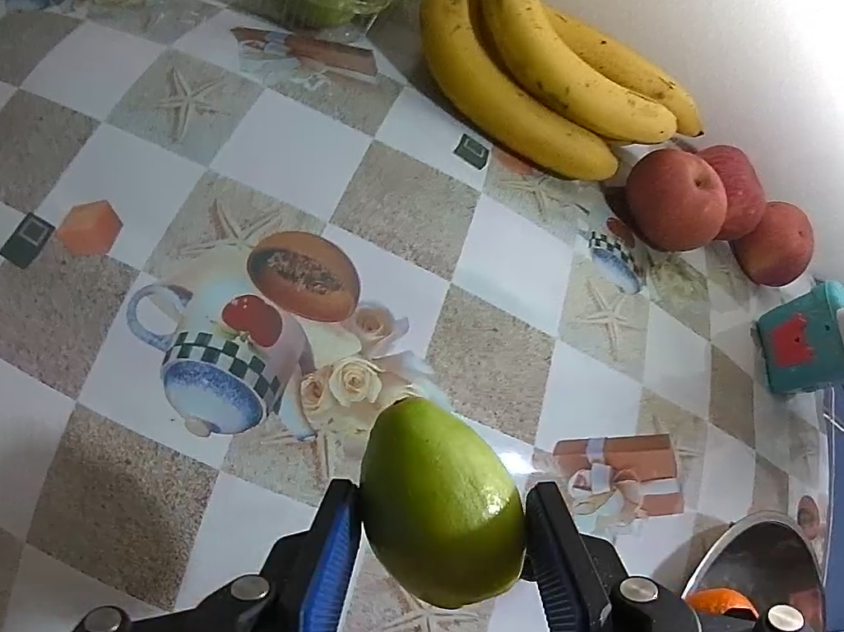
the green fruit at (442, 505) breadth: 36 millimeters.
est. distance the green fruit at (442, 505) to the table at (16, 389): 177 millimeters.
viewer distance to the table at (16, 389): 151 millimeters.
